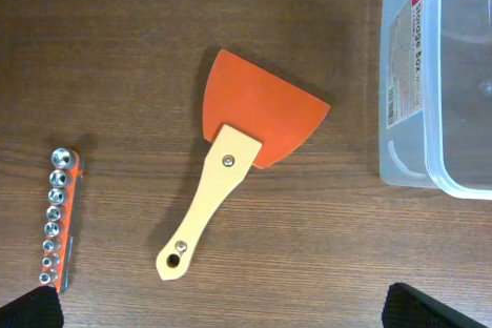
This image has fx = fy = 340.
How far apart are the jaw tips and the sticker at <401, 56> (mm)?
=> It's 212 mm.
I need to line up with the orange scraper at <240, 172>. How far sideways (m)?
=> Something like 0.012 m to the right.
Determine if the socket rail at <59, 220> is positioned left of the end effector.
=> Yes.
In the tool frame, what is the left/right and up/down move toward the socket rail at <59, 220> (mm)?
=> It's 131 mm to the left and 73 mm down in the gripper's frame.
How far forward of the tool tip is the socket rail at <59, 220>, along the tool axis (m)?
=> 0.158 m.
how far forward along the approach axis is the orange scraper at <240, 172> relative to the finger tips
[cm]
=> The orange scraper at <240, 172> is 17.0 cm ahead.
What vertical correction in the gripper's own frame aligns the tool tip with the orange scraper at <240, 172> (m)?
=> Go 0.037 m down.
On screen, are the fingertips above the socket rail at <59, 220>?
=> No.
